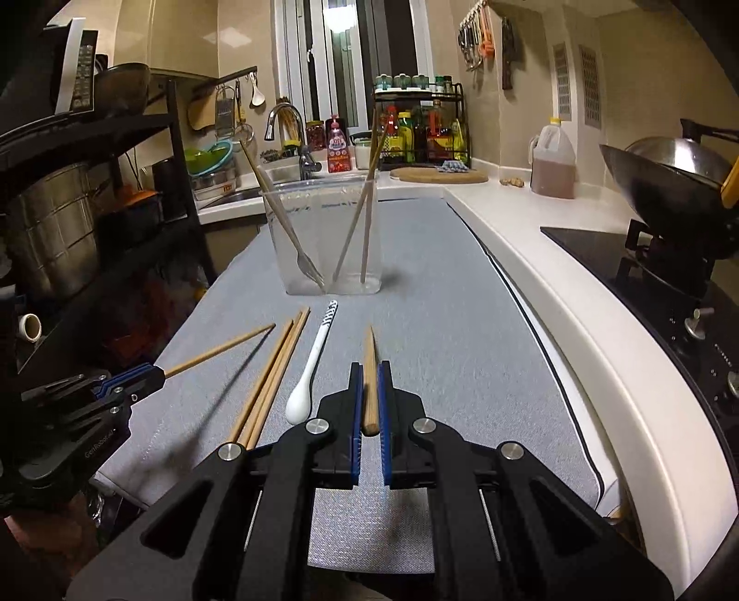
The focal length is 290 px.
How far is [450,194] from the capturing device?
0.68 m

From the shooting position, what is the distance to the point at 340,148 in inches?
45.27

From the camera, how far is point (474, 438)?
19.6 cm

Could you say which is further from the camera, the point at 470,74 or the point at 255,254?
the point at 470,74

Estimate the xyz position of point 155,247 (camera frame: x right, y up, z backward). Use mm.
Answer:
(-618, 160, -640)

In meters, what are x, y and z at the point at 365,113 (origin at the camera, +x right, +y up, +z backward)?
(-0.020, 0.943, -1.188)

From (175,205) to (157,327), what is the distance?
47.1 centimetres

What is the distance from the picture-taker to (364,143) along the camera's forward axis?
1.15 meters

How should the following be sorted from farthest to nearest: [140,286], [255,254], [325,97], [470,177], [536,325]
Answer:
[325,97] > [470,177] > [140,286] > [255,254] > [536,325]

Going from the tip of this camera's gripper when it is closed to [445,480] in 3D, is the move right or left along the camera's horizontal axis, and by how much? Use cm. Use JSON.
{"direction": "right", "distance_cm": 1.7}

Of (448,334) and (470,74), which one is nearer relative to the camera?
(448,334)

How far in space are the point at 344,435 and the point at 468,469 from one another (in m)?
0.04

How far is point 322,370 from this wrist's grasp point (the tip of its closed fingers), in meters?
0.16

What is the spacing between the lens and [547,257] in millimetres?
328

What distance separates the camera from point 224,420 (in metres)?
0.22

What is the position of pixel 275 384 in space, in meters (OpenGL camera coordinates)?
(-0.091, -0.080, -0.258)

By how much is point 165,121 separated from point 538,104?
1199 millimetres

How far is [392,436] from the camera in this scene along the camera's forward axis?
0.254ft

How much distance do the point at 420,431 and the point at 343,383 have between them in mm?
190

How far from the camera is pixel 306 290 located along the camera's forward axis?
40.2 cm

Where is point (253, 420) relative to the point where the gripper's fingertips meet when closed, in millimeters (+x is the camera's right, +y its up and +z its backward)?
(-103, -67, -90)

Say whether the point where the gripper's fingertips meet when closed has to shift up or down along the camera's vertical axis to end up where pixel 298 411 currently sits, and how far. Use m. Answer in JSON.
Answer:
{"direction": "down", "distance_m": 0.056}

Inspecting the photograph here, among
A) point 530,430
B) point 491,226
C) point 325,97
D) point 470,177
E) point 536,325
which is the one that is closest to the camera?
point 530,430

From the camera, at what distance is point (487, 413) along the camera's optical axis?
0.699 ft

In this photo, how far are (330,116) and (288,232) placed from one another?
1.21 m

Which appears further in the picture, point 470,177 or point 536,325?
point 470,177

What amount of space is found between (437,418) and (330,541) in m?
0.13
